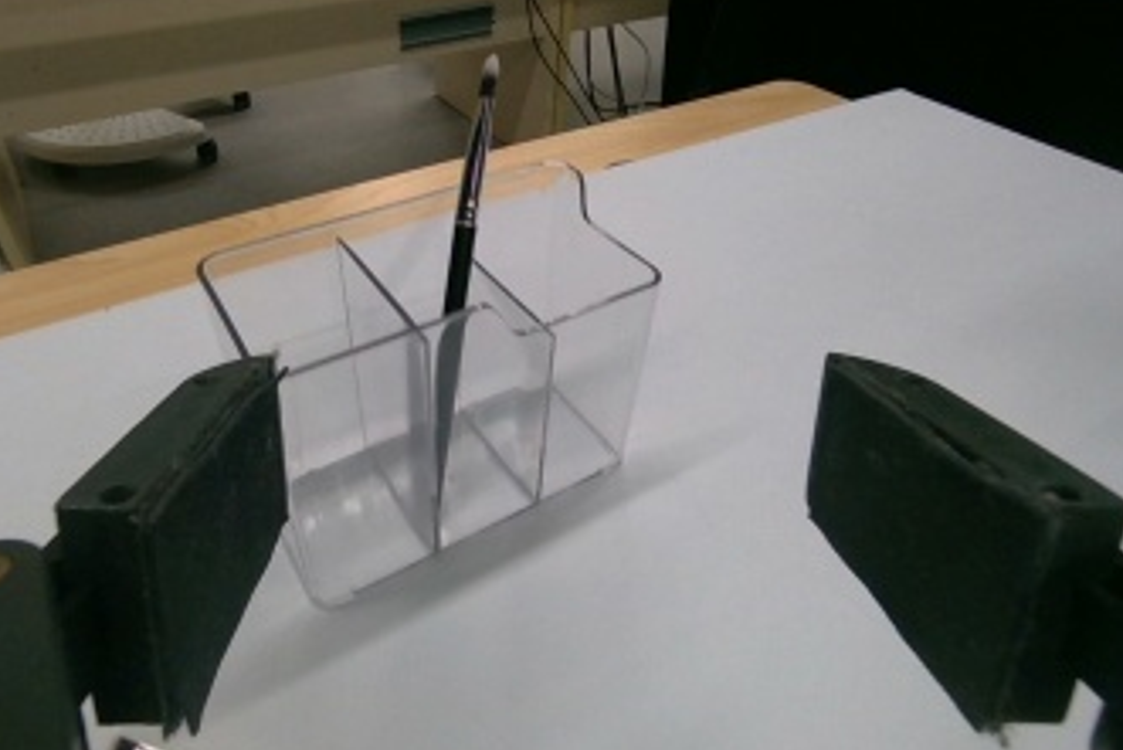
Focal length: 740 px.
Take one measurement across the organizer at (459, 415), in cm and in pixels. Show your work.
True size ≈ 11.1 cm
Opposite edges: (404, 203), (506, 516)
Apparent size = √((506 - 404)² + (516 - 203)²) = 329 px
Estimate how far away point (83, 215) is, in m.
1.64
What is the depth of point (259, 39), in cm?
132.7
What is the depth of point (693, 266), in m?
0.39
